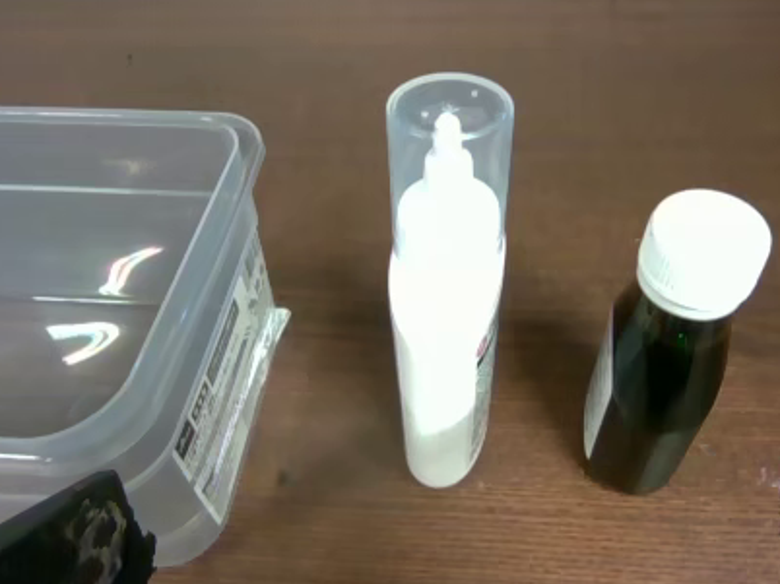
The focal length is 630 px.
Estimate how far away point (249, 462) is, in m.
0.237
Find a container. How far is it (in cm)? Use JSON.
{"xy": [447, 109], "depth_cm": 14.9}
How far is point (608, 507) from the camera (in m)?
0.223
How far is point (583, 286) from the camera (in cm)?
29.5
